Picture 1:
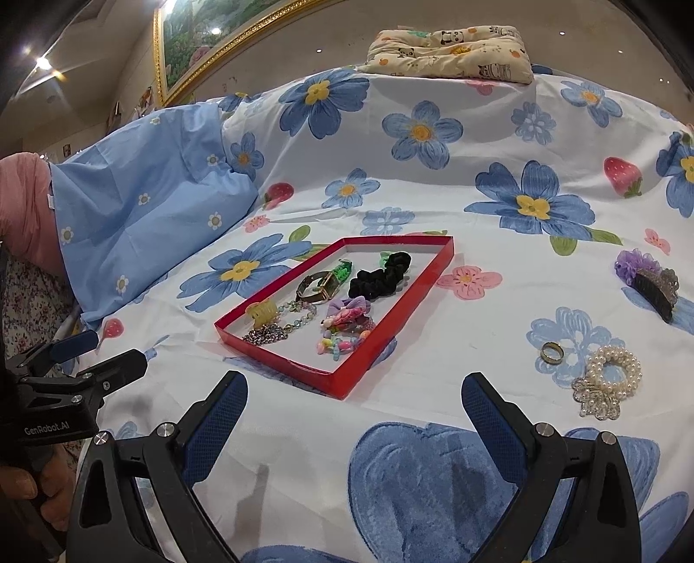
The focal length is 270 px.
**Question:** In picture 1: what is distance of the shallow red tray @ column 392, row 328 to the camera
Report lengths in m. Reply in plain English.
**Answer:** Close to 0.244 meters.

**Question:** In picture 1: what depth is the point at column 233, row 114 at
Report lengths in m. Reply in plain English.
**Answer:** Maybe 0.738 meters.

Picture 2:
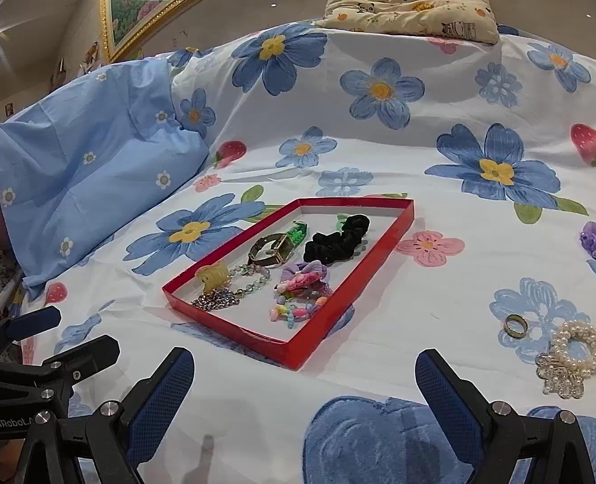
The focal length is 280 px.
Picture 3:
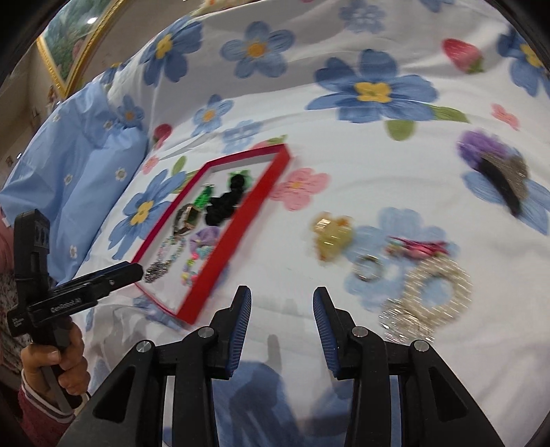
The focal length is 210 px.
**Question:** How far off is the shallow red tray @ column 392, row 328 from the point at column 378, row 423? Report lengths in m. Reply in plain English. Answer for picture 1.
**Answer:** It's about 0.114 meters.

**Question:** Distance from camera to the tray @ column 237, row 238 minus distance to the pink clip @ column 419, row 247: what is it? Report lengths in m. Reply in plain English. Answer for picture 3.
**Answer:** 0.099 meters, approximately.

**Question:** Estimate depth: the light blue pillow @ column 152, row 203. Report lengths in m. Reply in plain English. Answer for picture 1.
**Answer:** Approximately 0.636 meters.

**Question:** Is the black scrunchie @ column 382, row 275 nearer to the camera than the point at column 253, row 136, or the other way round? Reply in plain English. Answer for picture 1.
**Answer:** It looks like the black scrunchie @ column 382, row 275 is nearer.

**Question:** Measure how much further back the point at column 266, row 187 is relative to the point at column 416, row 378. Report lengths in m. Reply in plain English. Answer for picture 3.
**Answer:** It's 0.243 meters farther away.

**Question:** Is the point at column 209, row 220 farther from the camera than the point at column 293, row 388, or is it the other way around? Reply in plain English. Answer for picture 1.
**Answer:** I think the point at column 209, row 220.

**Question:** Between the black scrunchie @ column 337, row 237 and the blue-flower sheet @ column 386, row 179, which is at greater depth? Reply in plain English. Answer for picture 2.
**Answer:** It would be the blue-flower sheet.

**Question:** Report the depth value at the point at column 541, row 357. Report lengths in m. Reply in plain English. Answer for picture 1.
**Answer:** That's 0.182 meters.

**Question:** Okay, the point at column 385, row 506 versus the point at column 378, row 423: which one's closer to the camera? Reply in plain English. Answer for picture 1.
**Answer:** That's the point at column 385, row 506.

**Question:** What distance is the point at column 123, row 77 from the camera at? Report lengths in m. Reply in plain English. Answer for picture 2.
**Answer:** 0.714 meters.

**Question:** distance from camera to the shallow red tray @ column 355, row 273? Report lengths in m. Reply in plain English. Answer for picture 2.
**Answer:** The camera is 0.239 meters from the shallow red tray @ column 355, row 273.

